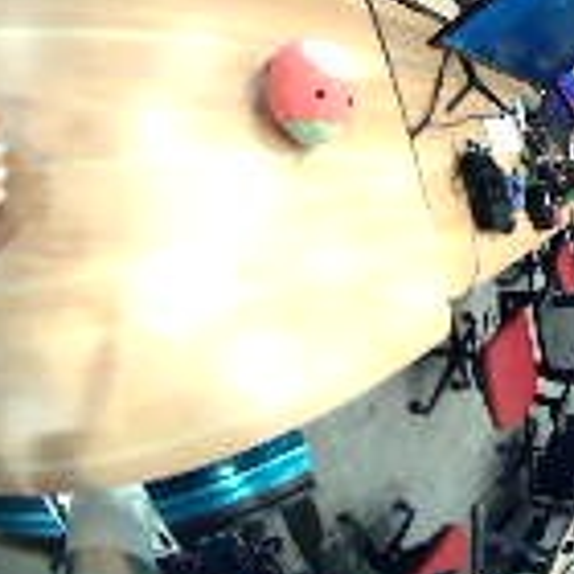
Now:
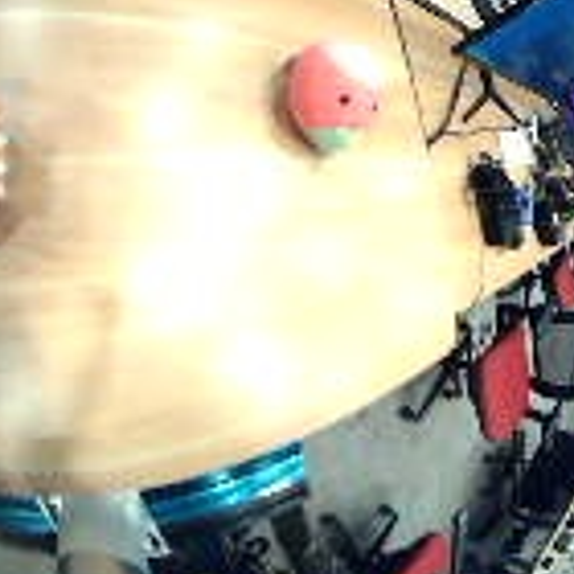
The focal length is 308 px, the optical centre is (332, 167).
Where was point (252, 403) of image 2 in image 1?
[251, 394]
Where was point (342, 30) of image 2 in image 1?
[314, 29]
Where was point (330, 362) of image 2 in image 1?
[326, 351]
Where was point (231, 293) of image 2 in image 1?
[225, 286]
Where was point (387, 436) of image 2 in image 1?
[397, 431]
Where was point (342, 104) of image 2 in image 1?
[318, 99]
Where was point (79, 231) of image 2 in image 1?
[79, 233]
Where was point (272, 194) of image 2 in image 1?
[259, 190]
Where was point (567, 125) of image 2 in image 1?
[555, 110]
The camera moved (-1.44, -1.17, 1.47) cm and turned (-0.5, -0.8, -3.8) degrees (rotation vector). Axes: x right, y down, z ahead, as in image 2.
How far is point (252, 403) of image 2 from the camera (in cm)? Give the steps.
In image 1: (251, 394)
Lens distortion: too large to triangulate
Estimated depth: about 25.9 cm
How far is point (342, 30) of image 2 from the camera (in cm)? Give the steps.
In image 1: (314, 29)
Lens distortion: too large to triangulate
Estimated depth: about 47.7 cm
